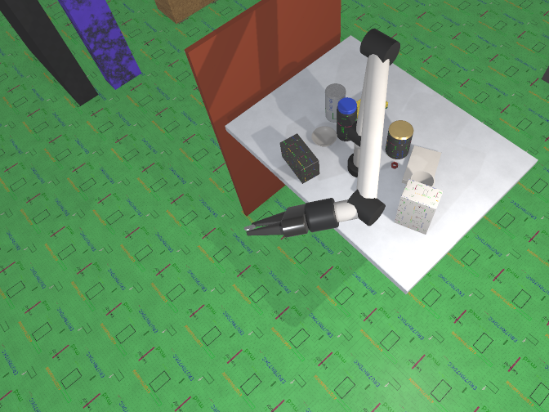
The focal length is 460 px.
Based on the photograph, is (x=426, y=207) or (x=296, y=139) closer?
(x=426, y=207)

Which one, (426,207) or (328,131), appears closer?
(426,207)

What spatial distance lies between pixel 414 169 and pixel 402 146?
0.267 feet

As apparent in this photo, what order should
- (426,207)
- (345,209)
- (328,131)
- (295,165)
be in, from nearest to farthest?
(345,209) → (426,207) → (295,165) → (328,131)

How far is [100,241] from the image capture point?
2.264 m

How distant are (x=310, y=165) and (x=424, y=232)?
0.385 meters

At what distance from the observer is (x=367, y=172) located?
40.61 inches

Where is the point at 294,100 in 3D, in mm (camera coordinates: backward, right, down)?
(-1593, 71, -368)

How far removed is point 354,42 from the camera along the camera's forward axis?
1698 mm

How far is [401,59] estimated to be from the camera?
262.9 centimetres

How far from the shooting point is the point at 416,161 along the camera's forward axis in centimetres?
139.2

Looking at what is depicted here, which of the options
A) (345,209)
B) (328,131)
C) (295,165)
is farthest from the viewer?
(328,131)

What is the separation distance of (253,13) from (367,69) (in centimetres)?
51.4

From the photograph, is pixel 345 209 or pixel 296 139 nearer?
pixel 345 209

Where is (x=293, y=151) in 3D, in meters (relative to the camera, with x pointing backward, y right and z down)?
(-1.393, 0.060, -0.166)

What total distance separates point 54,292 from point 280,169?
1.340 m

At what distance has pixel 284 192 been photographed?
2.280m

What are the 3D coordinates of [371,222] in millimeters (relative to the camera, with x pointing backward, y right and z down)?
(-1048, 224, 39)

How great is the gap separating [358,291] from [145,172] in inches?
49.52

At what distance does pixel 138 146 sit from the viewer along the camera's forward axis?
2.523m

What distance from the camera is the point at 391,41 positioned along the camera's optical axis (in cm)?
100.5

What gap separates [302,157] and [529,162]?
0.703m

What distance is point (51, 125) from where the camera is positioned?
2.667m
